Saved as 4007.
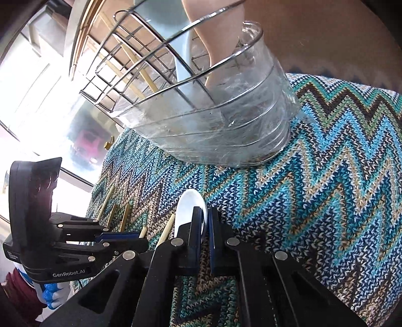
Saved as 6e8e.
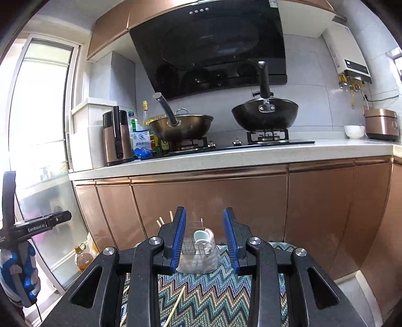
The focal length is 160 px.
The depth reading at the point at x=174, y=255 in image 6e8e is 7.4 centimetres.
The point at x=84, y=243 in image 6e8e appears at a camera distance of 78.1 centimetres.
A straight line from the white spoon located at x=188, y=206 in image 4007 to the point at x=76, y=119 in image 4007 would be 119.6 centimetres long.
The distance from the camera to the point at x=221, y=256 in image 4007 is 7.2 centimetres.
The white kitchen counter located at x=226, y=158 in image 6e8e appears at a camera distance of 45.7 centimetres.
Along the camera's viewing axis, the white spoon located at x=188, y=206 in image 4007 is 13.3 centimetres out.
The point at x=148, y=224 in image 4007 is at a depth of 16.5 centimetres.
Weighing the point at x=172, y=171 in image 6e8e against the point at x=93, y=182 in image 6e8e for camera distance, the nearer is the point at x=172, y=171 in image 6e8e.
